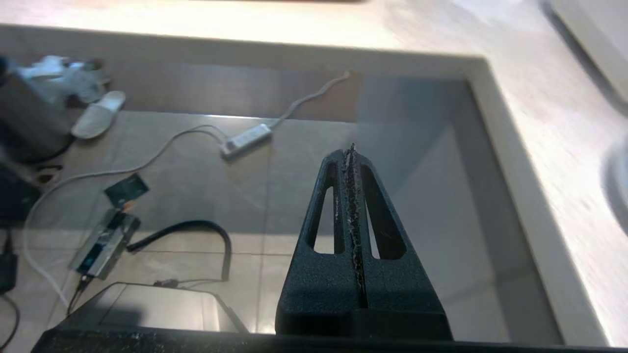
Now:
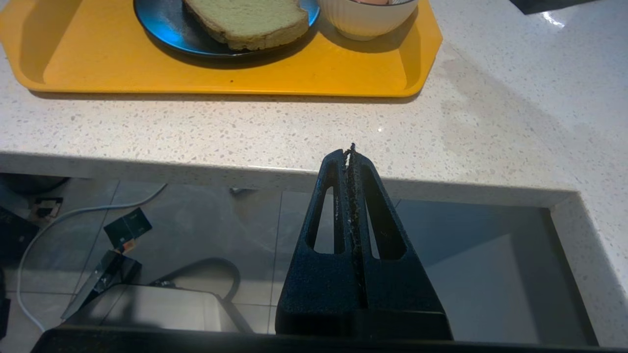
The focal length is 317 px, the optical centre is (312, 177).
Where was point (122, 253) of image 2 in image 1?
[123, 211]
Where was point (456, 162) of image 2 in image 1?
[393, 38]
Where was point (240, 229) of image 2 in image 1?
[232, 189]
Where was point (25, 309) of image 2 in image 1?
[33, 262]
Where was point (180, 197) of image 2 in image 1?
[175, 162]
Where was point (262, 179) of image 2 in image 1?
[246, 50]
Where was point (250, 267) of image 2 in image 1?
[242, 222]
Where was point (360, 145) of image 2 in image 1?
[320, 27]
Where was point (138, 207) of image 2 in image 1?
[135, 172]
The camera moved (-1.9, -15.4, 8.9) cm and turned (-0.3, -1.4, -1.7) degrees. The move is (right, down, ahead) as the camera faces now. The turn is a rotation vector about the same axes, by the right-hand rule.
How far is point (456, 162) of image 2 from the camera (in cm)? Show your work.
Match in image 1: (393, 38)
Lens distortion: small
With the camera's turn undone = (393, 38) rotated by (0.3, 1.4, 1.7) degrees = (406, 38)
Shift in y = 38 - 162 = -124 px
Pixels from centre = 38 - 177 = -139 px
Depth = (focal length * move down - pixels from centre * move ahead) / shift = (317 * (-15.4) - (-139) * 8.9) / (-124) = (-4881.8 - (-1237.1)) / (-124) = -3644.7 / (-124) = 29.4 cm
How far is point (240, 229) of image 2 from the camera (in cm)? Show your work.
Match in image 1: (232, 189)
Lens distortion: small
With the camera's turn undone = (232, 189) rotated by (0.3, 1.4, 1.7) degrees = (240, 185)
Shift in y = 185 - 229 = -44 px
Pixels from centre = 185 - 177 = 8 px
Depth = (focal length * move down - pixels from centre * move ahead) / shift = (317 * (-15.4) - 8 * 8.9) / (-44) = (-4881.8 - 71.2) / (-44) = -4953 / (-44) = 112.6 cm
